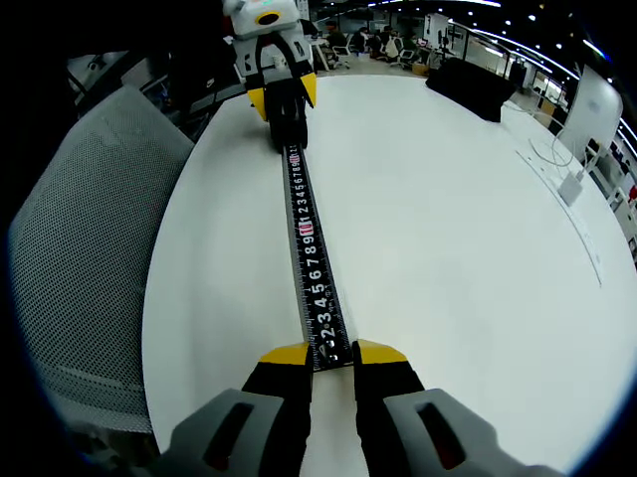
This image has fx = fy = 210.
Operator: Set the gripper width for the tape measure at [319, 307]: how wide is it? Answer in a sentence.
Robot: The breadth of the tape measure at [319, 307] is about 25 mm.
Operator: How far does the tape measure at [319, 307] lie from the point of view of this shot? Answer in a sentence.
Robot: The distance from the camera to the tape measure at [319, 307] is 131 mm.
